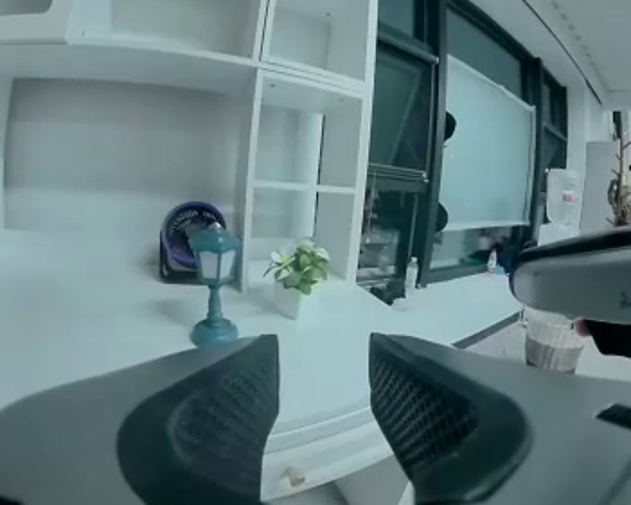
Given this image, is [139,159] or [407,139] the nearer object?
[139,159]

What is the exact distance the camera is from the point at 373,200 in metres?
1.494

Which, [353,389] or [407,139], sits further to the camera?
[407,139]

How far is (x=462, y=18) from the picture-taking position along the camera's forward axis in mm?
1452

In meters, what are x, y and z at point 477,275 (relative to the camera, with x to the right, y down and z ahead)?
(1.277, 0.221, 1.998)

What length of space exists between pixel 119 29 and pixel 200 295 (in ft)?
2.486

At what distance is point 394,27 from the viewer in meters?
1.287

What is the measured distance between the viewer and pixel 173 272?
633mm

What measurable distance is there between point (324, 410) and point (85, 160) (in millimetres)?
849

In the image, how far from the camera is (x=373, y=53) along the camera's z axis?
0.578m

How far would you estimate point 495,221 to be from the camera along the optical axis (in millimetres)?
2062

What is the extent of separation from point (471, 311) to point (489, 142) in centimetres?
130.9

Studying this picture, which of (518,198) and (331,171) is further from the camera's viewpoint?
(518,198)

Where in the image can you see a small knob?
(295, 478)

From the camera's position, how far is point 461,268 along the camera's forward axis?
192.7 centimetres

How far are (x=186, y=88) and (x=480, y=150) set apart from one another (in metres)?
2.007

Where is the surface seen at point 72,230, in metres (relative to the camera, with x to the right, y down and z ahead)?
(-0.707, -0.033, 0.643)

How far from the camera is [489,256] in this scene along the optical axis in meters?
2.065
